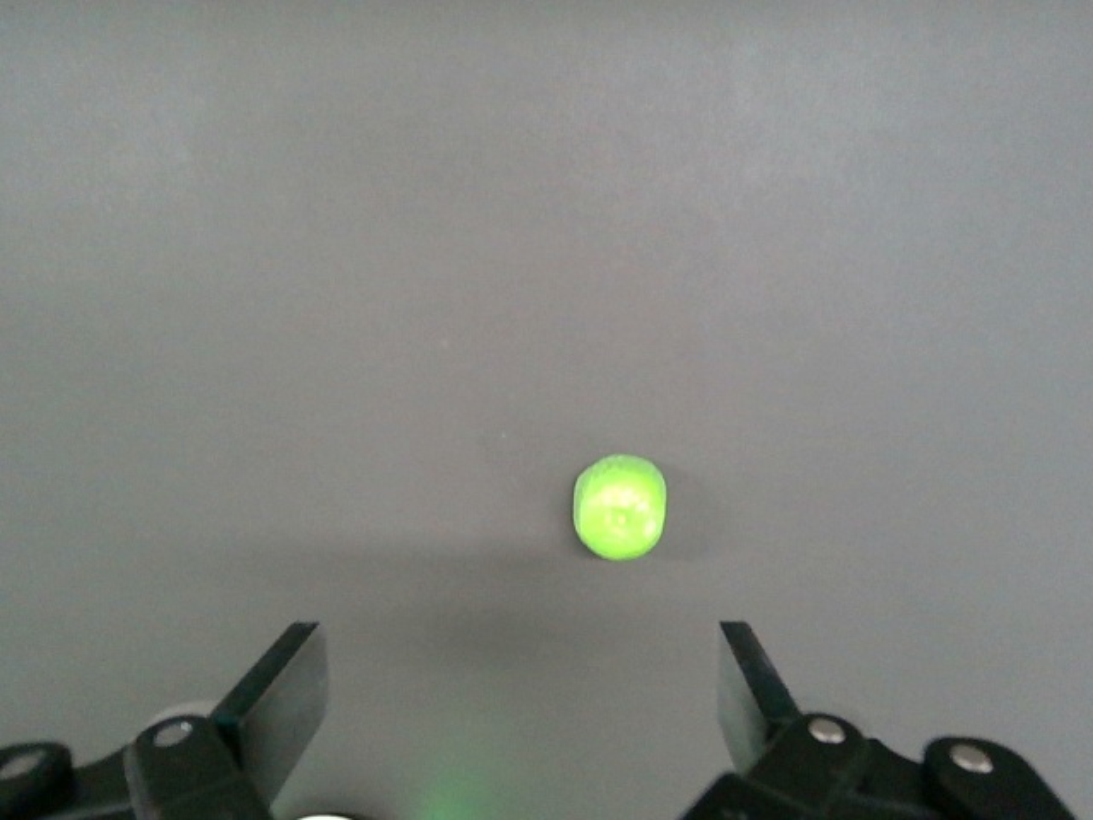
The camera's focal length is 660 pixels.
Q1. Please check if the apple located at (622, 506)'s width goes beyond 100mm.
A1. No

